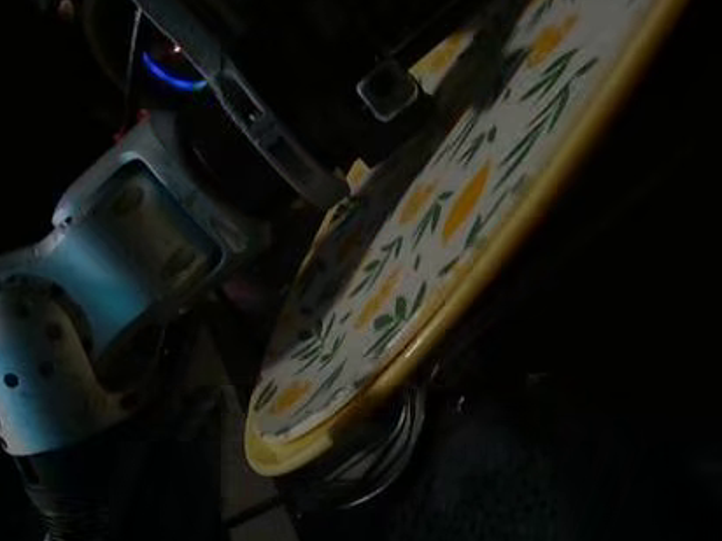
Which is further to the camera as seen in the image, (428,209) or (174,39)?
(174,39)

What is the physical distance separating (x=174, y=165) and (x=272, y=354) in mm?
74

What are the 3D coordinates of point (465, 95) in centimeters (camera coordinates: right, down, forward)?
(2.9, -5.0, 20.0)

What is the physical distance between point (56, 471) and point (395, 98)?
0.563 feet

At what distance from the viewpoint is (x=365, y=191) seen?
0.246 m

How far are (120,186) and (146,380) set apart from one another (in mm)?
73

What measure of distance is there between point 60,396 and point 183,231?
2.80 inches

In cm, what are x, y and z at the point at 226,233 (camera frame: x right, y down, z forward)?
(-4.5, -1.3, 23.4)

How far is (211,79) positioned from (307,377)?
0.097m

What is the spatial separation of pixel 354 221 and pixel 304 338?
0.143 ft

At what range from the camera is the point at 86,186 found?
0.230m

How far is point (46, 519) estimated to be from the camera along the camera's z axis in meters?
0.246

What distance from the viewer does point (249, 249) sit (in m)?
0.237

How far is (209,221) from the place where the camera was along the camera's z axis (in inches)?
9.16

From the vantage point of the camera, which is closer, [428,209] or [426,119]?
[428,209]

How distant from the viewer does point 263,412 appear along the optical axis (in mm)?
215

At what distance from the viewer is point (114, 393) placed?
24.6 centimetres

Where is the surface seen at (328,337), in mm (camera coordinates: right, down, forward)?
(-10, 19, 206)

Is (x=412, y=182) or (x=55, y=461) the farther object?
(x=55, y=461)

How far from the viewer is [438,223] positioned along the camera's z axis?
17.0 centimetres

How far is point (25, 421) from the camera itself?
0.770ft
